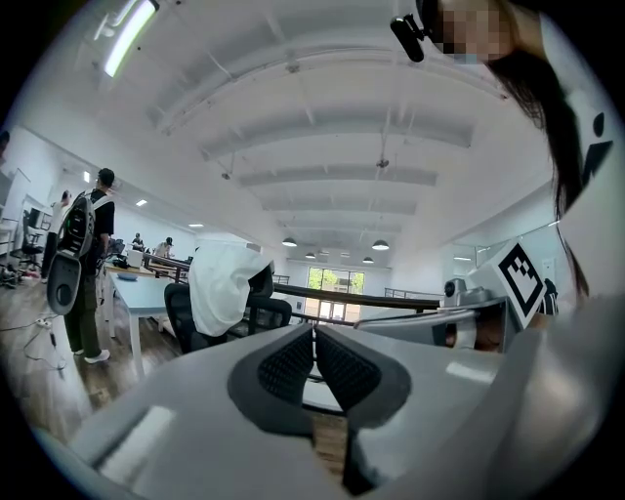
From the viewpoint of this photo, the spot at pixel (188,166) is 8.7 feet away.
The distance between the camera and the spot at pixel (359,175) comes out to 10.9 feet.
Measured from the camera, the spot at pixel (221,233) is 19.4 feet away.
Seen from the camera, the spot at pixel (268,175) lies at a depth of 12.6 feet.
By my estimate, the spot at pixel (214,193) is 12.1 feet from the camera.
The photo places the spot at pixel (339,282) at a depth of 22.1 feet.
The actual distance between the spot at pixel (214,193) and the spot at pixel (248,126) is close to 7.8 feet.
